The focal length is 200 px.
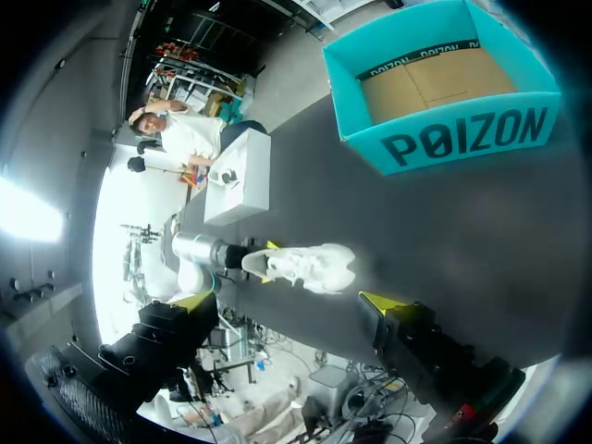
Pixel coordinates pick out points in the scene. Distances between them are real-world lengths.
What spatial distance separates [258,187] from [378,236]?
1.338 ft

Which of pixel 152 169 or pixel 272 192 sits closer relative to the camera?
pixel 272 192

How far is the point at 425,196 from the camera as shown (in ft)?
0.94

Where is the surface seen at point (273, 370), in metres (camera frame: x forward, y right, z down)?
(1.620, -0.171, 1.526)

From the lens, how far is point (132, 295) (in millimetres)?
1140

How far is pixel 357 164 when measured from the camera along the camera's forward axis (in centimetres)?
40.6

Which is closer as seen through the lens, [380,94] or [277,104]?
[380,94]

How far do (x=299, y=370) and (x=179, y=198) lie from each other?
4825 millimetres

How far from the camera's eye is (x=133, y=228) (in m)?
1.33

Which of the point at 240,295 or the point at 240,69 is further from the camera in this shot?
the point at 240,69

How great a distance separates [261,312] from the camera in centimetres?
61.2

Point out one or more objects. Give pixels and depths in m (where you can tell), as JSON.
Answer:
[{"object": "sneaker", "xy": [301, 266], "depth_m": 0.387}, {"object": "shoebox", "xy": [462, 139]}]

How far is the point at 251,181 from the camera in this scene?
0.60 metres

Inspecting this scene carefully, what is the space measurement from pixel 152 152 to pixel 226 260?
5308mm

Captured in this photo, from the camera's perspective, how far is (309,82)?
1759 mm

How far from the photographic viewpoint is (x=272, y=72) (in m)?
2.42

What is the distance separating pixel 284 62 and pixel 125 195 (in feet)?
14.74

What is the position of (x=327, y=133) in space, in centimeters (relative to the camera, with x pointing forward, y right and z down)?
(47.8, 10.2, -24.2)
